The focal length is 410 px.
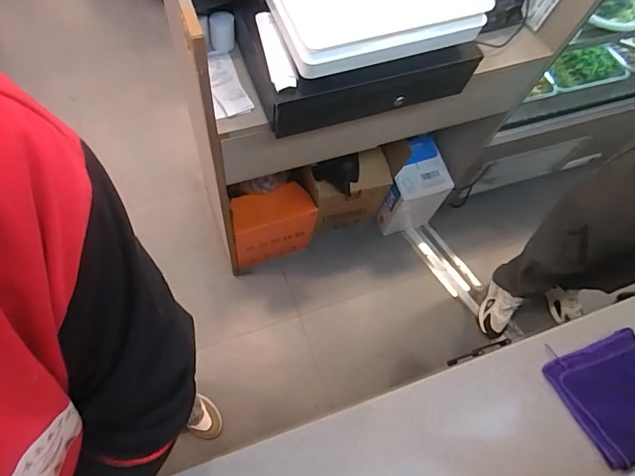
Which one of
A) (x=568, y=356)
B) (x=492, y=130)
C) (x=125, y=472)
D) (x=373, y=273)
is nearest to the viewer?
(x=125, y=472)

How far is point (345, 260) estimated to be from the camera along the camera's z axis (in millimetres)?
1429

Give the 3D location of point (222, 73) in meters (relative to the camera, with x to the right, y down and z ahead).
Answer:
(-0.184, -0.317, 0.773)

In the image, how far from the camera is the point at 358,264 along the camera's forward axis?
4.694 ft

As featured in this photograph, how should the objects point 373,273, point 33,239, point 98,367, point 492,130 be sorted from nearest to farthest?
point 33,239, point 98,367, point 492,130, point 373,273

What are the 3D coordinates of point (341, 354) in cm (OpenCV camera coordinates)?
(7.1, 35.5, 125.9)

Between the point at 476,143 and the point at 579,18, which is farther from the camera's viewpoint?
the point at 476,143

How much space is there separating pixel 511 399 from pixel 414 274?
87.5 cm

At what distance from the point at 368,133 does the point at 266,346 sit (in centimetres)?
72.2

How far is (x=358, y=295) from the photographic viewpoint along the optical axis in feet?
4.545

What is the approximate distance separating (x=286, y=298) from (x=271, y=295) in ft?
0.165

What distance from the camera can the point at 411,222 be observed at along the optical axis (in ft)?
4.779

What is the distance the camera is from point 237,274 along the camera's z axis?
132.4 cm

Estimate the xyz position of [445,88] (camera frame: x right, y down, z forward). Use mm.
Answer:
(232, -273, 770)

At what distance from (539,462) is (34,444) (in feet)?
1.884

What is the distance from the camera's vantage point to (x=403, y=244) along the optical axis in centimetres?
146.4

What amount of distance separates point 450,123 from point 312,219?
1.474 ft

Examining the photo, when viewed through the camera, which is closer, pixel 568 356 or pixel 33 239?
pixel 33 239

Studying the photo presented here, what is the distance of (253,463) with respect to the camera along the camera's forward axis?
0.506 metres

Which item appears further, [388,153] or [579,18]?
[388,153]

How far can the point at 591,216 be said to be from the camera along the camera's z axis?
972 millimetres

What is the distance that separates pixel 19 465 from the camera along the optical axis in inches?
7.84

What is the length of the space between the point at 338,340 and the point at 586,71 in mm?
1109
